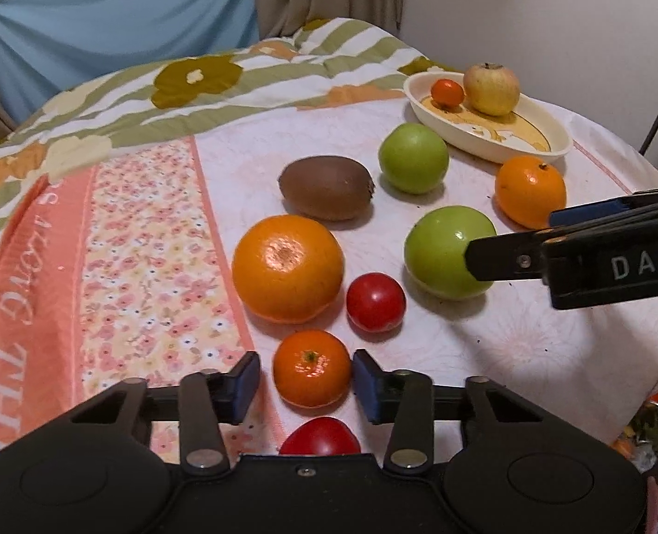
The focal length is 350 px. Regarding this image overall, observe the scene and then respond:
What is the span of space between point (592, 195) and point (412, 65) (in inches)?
33.08

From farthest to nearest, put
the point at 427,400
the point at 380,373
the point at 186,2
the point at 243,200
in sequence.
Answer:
1. the point at 186,2
2. the point at 243,200
3. the point at 380,373
4. the point at 427,400

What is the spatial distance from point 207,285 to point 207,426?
0.14m

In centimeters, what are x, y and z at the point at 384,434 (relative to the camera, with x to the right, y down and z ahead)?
(2.7, 7.9, 15.0)

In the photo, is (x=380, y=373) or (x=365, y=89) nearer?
(x=380, y=373)

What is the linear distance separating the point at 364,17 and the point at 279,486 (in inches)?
64.61

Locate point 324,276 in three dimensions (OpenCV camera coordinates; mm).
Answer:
(-2, 5, 167)

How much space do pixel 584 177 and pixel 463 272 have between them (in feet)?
0.92

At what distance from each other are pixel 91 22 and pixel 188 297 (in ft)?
4.71

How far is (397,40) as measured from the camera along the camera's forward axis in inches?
38.91

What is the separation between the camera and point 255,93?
74.6 cm

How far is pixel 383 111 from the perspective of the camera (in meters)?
0.35

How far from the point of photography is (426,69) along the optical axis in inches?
35.01

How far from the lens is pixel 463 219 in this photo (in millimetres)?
179

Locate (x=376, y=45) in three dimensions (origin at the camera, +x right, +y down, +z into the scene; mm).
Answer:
(169, -736, 968)

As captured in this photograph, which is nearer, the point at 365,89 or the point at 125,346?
the point at 125,346

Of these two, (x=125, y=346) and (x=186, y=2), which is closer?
(x=125, y=346)

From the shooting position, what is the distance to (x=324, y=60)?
82.9 centimetres

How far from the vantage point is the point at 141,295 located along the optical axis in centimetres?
19.5

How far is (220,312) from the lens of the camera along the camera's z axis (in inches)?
7.49

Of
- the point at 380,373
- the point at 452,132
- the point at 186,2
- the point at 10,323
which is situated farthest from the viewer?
the point at 186,2

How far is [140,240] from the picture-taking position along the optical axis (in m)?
0.23

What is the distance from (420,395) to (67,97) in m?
1.30
